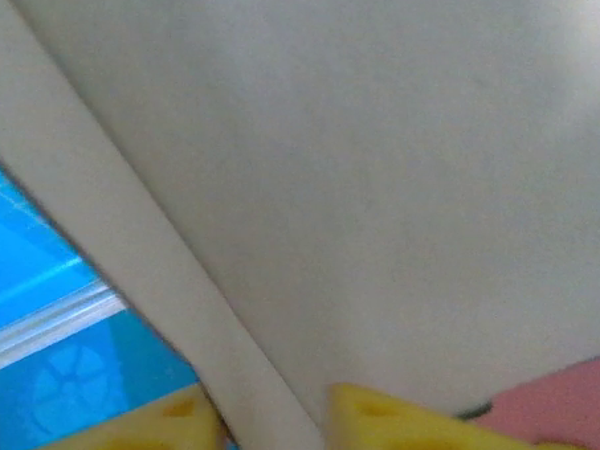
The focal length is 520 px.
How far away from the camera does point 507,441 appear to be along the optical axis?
71 millimetres

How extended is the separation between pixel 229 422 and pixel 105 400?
660 mm

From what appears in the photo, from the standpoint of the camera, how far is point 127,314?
71.5 cm

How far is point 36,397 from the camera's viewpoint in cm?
68.9

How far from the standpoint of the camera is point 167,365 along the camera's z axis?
67.2 cm

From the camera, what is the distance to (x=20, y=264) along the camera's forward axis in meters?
0.618

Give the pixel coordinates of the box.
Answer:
(244, 347)

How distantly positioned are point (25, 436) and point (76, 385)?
9.0 centimetres

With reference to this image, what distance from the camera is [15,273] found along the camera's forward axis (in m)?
0.628

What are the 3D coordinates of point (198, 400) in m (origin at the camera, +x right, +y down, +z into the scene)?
(-0.016, 0.028, 0.083)

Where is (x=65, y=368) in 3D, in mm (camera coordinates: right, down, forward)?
(-324, 199, 698)

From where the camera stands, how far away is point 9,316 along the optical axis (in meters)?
0.699

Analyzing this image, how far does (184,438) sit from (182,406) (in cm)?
1.2

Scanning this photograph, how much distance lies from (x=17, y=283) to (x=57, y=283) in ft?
0.165

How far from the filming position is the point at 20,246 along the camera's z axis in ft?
1.949
